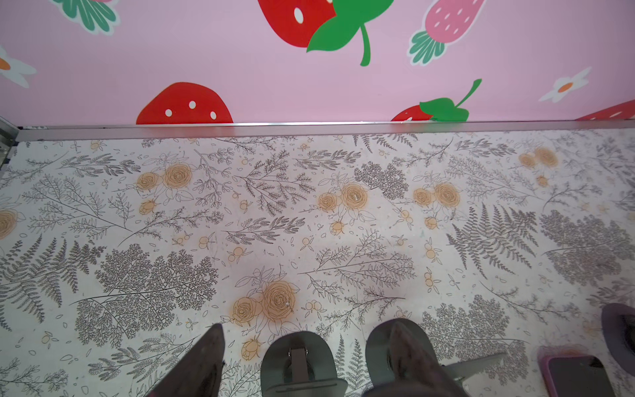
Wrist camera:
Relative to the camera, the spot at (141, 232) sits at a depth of 292 mm.
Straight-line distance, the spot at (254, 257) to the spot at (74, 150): 315 mm.
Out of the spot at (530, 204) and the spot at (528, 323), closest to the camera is the spot at (528, 323).
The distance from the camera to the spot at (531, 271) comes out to 309 mm.
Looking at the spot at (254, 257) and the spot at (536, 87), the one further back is the spot at (536, 87).
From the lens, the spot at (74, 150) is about 330 mm away.
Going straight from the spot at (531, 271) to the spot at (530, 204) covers 104 mm.
